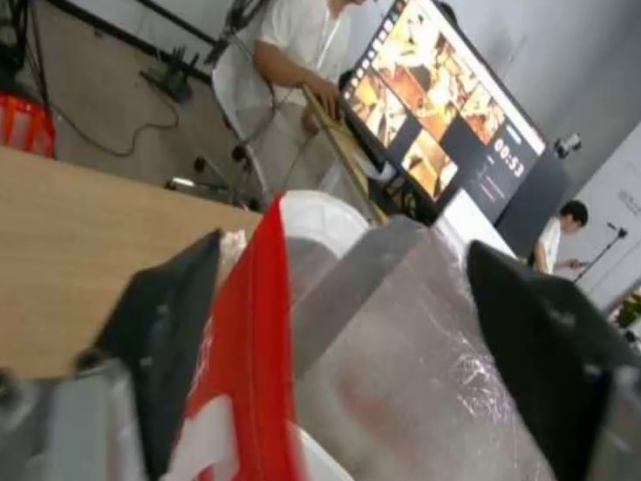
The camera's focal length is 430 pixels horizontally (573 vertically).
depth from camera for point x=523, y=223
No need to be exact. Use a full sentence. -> Relative to the camera, point x=523, y=223 sits at a depth of 1.62 metres.
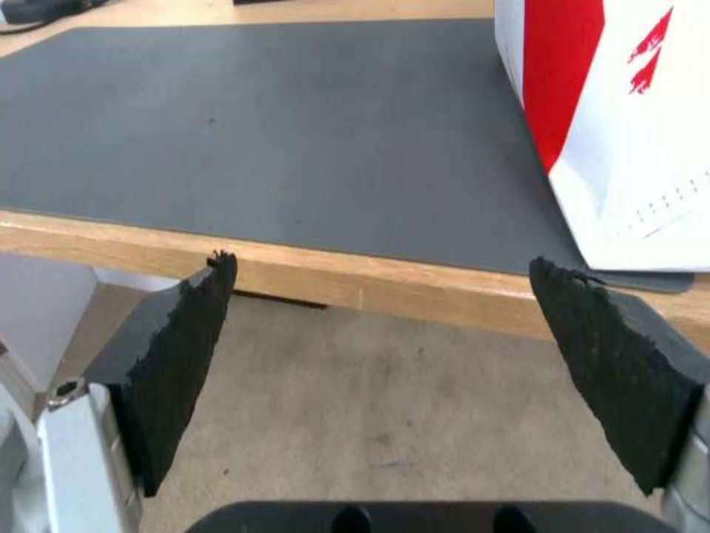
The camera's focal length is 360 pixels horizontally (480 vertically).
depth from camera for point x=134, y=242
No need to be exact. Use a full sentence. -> Relative to the camera, point x=134, y=242 sits at a depth of 0.29 metres.
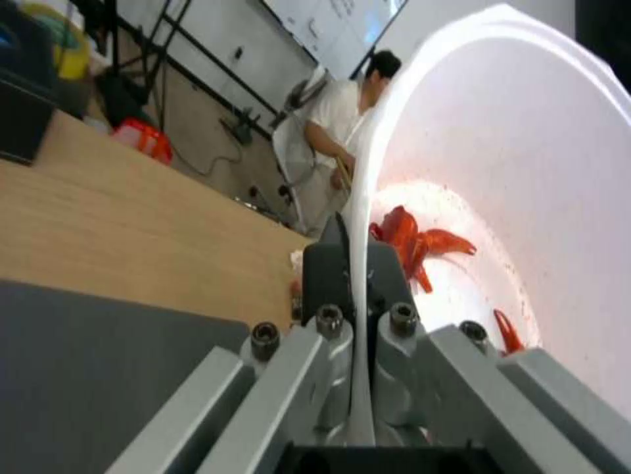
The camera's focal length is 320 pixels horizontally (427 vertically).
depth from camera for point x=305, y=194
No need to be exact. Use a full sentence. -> Relative to the camera, point x=305, y=194 sits at a depth of 2.11 metres.
